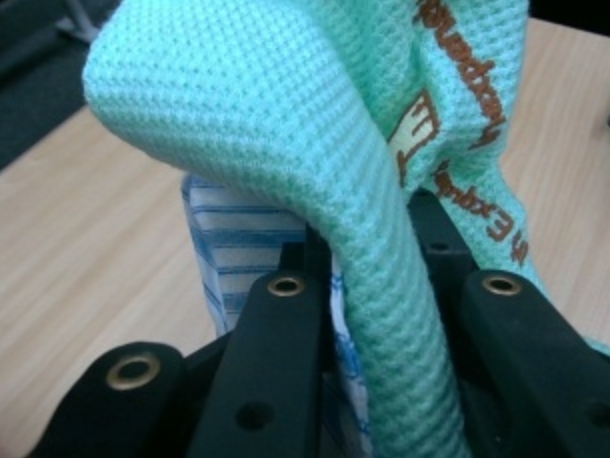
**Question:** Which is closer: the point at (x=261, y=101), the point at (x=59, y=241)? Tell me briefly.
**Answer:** The point at (x=261, y=101) is nearer.

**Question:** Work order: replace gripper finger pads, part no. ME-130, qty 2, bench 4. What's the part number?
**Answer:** ME-130

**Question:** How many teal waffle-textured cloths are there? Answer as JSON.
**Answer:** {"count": 1}

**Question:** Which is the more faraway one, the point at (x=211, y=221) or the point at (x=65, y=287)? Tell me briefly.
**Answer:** The point at (x=65, y=287) is further.

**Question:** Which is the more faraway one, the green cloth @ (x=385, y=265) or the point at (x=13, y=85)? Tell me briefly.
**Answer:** The point at (x=13, y=85) is the more distant one.

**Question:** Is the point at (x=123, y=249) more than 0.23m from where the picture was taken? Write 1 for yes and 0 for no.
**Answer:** 1

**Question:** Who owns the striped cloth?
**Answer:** I can't tell from the photo who owns it.

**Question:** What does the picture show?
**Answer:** A black gripper holds a teal textured cloth with brown lettering, with a blue-and-white striped cloth behind it, above a light wood-look surface.

